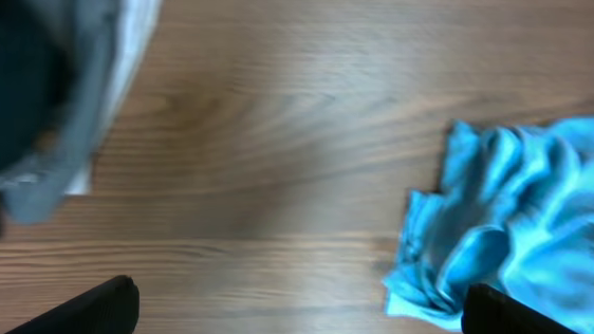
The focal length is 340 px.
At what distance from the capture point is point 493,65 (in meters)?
0.285

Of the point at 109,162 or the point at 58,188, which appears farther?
the point at 109,162

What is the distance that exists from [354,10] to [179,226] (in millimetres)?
232

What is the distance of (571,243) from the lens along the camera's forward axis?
0.252 metres

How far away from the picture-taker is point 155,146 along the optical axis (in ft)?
0.939

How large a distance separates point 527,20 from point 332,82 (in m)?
0.170

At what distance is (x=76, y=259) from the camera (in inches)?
11.83

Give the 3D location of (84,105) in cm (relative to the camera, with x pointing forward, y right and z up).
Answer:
(23.4, -14.4, 4.2)

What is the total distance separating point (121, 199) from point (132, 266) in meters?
0.062

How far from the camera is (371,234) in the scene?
1.008 ft

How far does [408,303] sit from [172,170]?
0.242m

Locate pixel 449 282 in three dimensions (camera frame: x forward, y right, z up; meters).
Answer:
(0.276, 0.125, -0.095)

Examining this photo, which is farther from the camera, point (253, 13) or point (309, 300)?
point (309, 300)

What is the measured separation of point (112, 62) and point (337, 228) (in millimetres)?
221

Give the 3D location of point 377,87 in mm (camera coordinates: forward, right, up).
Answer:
(285, 67, 66)

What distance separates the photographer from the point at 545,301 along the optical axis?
248 mm

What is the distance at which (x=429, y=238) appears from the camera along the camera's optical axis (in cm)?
29.9

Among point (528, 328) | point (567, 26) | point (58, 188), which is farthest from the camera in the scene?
point (567, 26)

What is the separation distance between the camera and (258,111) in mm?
285

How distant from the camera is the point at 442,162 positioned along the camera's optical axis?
0.978ft

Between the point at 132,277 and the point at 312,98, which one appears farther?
the point at 132,277

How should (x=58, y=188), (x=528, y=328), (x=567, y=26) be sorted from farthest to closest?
(x=567, y=26)
(x=58, y=188)
(x=528, y=328)

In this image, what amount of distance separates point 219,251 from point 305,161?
0.364ft
